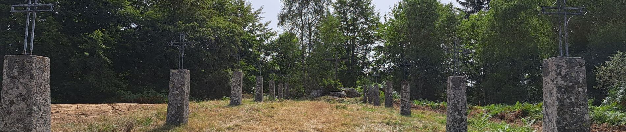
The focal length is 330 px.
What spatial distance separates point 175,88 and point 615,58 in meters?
17.3

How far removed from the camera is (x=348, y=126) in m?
8.74

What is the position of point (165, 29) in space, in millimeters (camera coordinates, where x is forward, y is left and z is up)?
(19969, 8853, 2191)

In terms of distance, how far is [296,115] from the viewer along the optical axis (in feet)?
36.4

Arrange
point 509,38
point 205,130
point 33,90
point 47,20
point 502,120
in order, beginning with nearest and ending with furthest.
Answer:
point 33,90
point 205,130
point 502,120
point 47,20
point 509,38

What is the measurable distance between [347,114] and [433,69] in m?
21.2

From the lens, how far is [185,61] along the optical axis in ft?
72.3

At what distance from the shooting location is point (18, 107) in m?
4.58

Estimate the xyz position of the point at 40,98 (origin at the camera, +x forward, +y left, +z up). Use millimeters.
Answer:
(4742, 3901, -464)

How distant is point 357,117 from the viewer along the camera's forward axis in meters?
10.9

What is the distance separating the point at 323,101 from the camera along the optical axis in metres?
21.9

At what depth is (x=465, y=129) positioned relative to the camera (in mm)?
7320

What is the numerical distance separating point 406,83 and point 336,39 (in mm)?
18410

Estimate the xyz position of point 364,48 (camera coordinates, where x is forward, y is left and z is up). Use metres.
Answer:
(40.66, -6.28, 2.12)

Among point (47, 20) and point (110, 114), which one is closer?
point (110, 114)

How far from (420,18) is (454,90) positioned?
81.8 feet

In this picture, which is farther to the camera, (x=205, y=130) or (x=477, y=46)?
(x=477, y=46)

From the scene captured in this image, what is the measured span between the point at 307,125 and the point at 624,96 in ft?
34.2

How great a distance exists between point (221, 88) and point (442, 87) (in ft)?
62.8

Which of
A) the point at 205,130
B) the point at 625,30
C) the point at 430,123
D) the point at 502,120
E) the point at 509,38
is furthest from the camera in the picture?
the point at 509,38

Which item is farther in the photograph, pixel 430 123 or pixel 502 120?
pixel 502 120

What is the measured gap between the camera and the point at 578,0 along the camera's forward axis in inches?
830

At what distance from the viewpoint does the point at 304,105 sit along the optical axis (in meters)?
16.3
